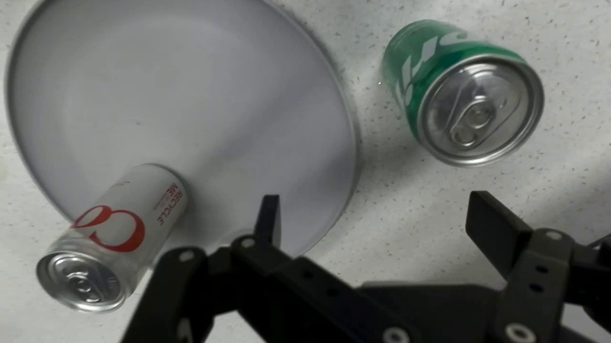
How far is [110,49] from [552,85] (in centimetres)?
30.9

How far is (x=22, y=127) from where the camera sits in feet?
0.894

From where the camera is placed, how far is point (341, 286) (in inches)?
3.51

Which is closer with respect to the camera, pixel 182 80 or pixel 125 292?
pixel 125 292

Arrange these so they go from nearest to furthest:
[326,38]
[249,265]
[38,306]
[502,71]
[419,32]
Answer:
[249,265] < [502,71] < [419,32] < [326,38] < [38,306]

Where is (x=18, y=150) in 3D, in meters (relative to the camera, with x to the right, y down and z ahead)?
(-0.228, -0.017, 0.276)

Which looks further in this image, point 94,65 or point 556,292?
point 94,65

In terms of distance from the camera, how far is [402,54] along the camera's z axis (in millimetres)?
196

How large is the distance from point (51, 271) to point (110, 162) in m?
0.107

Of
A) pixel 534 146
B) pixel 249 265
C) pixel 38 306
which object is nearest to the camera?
pixel 249 265

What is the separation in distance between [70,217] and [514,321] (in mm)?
345

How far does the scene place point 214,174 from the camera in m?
0.289

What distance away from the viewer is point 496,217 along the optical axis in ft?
0.449

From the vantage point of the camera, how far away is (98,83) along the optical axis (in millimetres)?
258

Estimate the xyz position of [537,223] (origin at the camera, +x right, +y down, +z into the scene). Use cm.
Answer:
(19.4, 4.4, 29.6)

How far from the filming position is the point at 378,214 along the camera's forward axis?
0.990 feet

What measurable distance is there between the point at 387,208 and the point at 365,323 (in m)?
0.232

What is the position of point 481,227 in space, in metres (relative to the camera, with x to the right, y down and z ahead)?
(0.073, 0.024, 0.149)

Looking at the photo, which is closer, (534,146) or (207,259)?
(207,259)

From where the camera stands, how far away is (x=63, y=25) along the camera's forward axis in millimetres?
241

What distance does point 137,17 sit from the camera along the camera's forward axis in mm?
236

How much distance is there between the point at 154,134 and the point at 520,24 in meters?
0.270

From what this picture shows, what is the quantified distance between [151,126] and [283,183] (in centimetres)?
11.2
